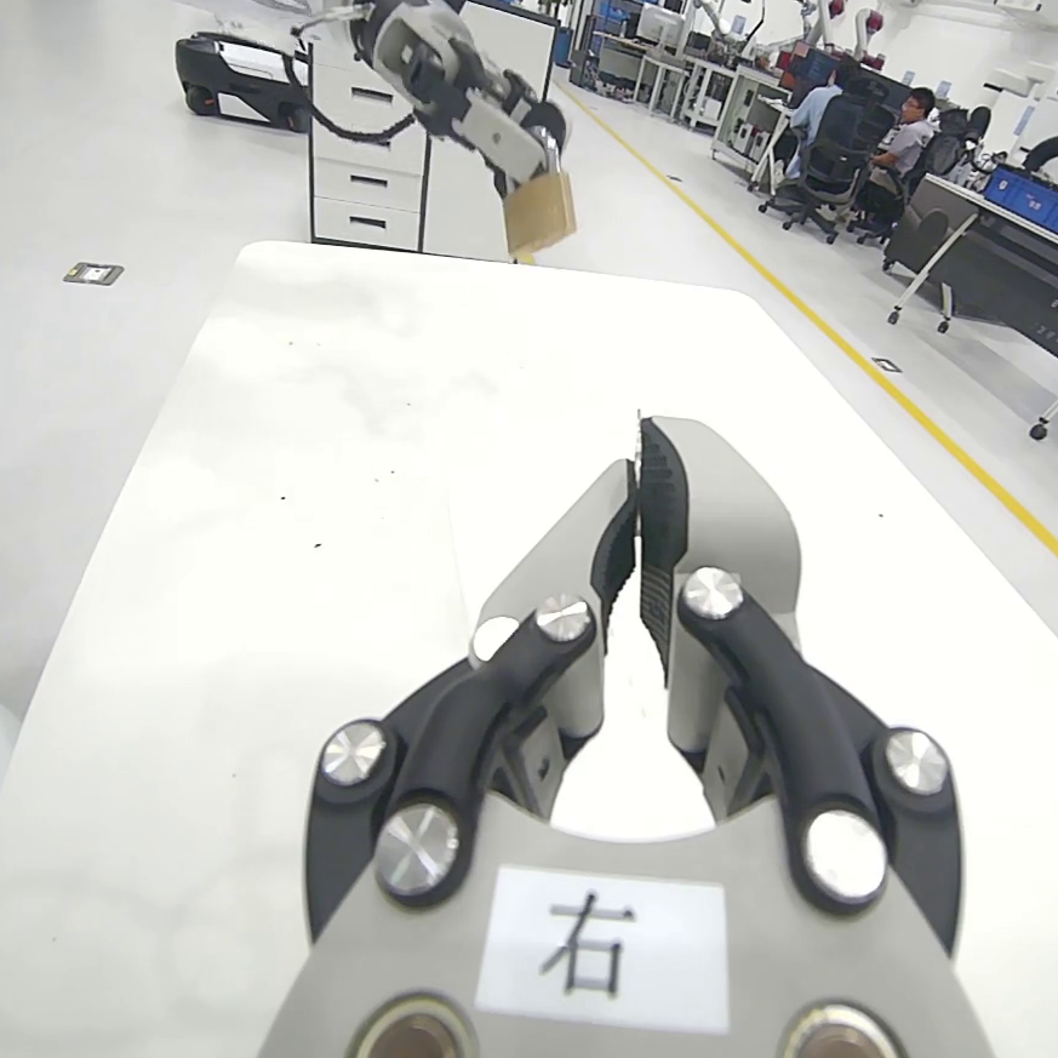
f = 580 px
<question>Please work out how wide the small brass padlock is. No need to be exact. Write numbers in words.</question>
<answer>four centimetres</answer>
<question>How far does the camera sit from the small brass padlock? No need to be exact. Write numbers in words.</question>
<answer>thirty centimetres</answer>
